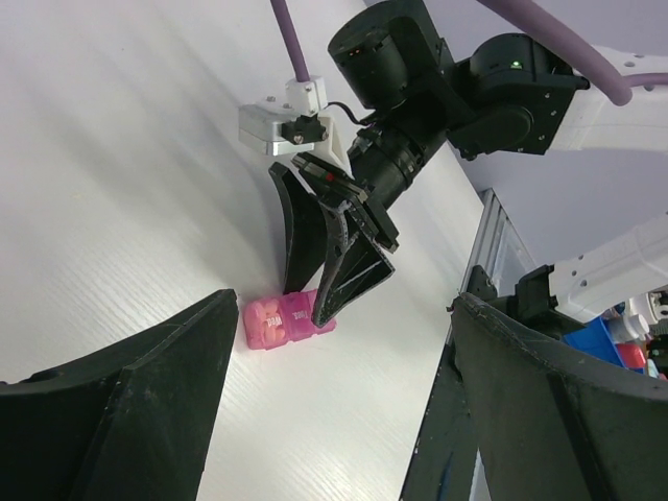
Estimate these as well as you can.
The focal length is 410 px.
In terms of distance to the camera, which is greater: the spot at (x=150, y=190) or the spot at (x=363, y=335)? Answer: the spot at (x=363, y=335)
In terms of distance to the camera, which is greater: the spot at (x=230, y=55) or the spot at (x=63, y=112)? Answer: the spot at (x=230, y=55)
In terms of distance to the camera, which is greater: the spot at (x=481, y=262) or the spot at (x=640, y=109)? Answer: the spot at (x=481, y=262)
700 millimeters — is the spot at (x=457, y=78) closer than that to the camera? Answer: yes
How distant is the spot at (x=230, y=55) from the spot at (x=150, y=190)? Answer: roughly 175 millimeters
